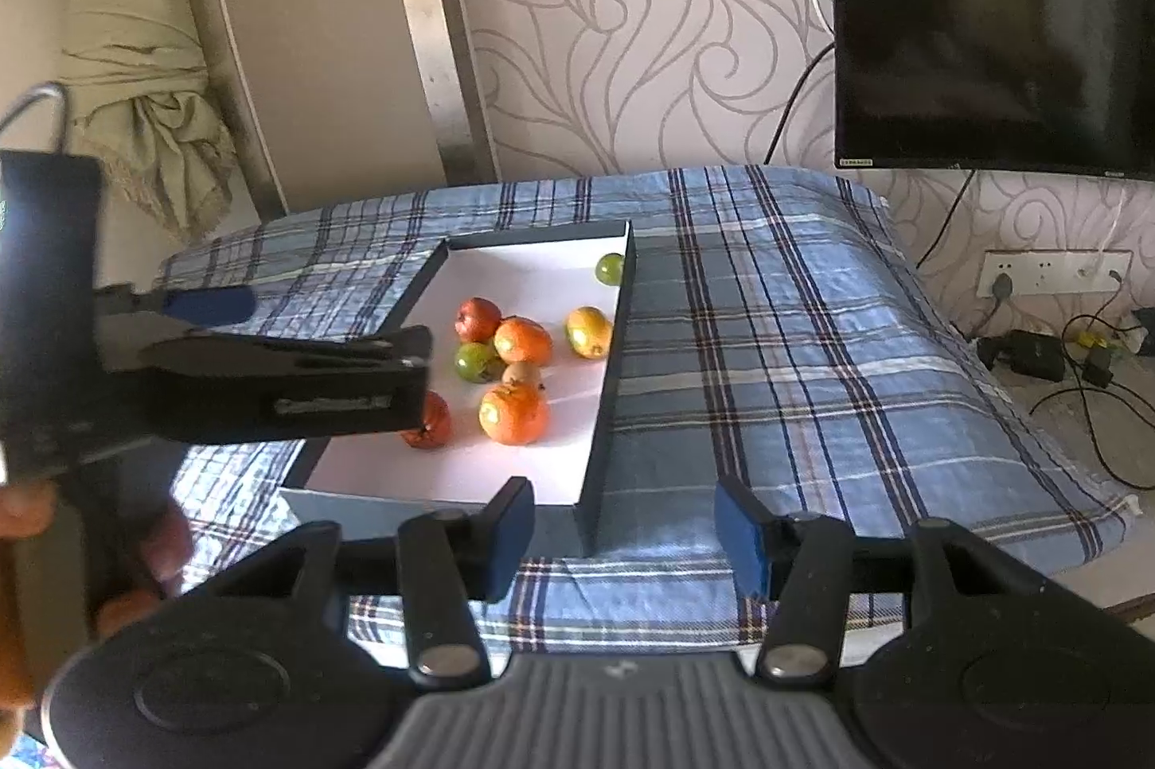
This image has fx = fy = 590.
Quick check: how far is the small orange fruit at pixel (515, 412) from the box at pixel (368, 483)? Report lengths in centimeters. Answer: 10.3 cm
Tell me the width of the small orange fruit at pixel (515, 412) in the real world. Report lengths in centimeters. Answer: Around 4.1 cm across.
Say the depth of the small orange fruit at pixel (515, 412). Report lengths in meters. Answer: I'd say 0.326 m.
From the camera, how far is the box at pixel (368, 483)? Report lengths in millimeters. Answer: It's 324 mm away.
